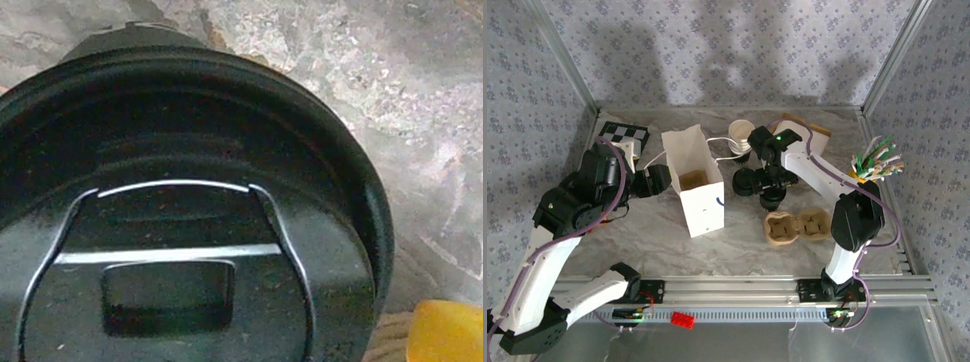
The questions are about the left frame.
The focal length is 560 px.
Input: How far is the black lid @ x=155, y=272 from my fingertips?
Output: 1.8 cm.
